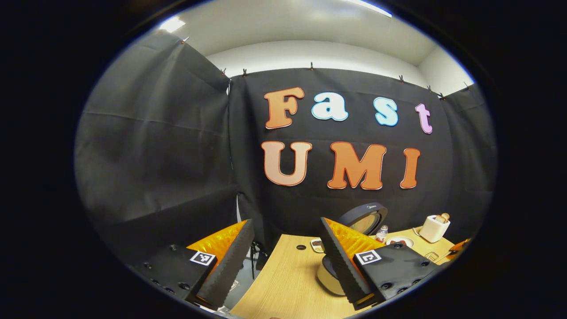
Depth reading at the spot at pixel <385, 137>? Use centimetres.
About 71.2 cm from the camera.
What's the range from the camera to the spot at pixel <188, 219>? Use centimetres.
Somewhere near 50.7 cm.
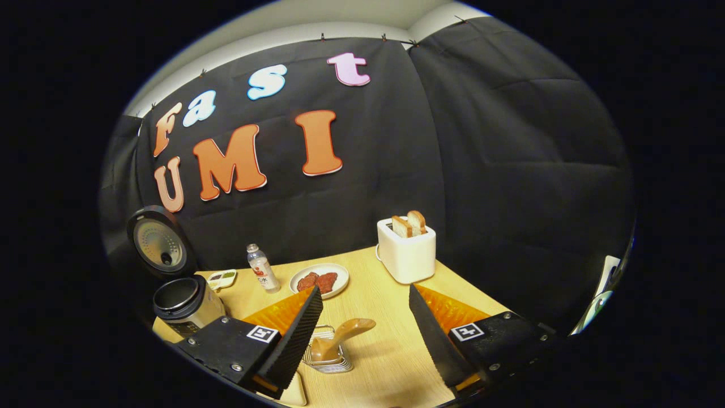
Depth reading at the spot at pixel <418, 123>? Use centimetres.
About 73.6 cm from the camera.
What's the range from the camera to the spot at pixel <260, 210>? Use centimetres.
Somewhere near 66.3 cm.
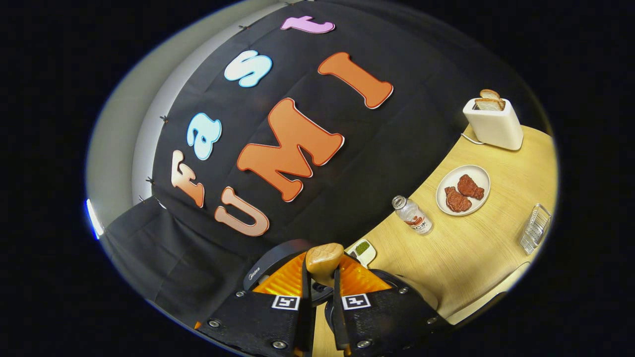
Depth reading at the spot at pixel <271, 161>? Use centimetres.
About 59.2 cm from the camera.
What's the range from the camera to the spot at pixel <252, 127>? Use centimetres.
Somewhere near 54.1 cm.
